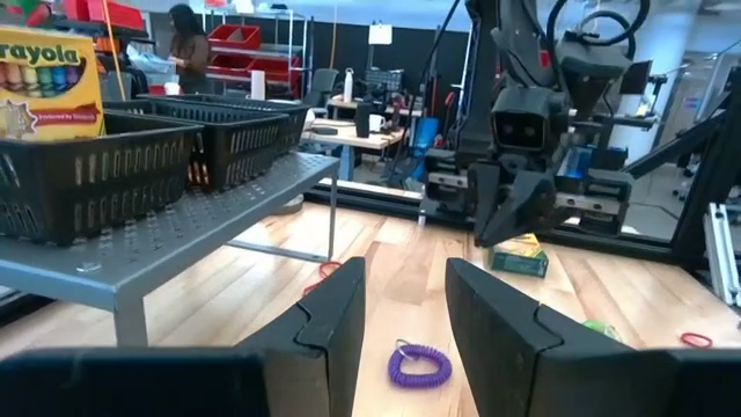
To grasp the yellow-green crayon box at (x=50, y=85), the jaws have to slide left.
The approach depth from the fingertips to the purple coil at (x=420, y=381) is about fourteen centimetres.
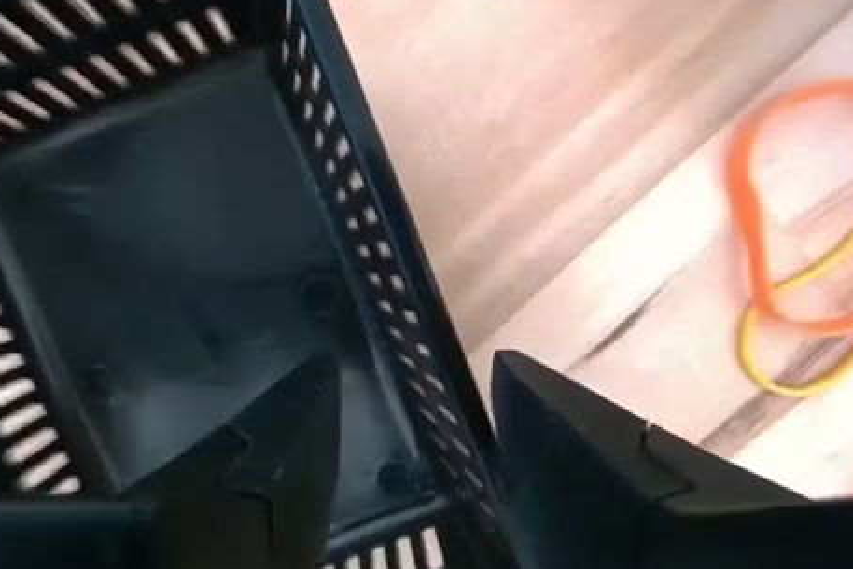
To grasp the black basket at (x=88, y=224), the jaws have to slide left.
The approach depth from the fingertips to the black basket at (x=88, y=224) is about six centimetres.
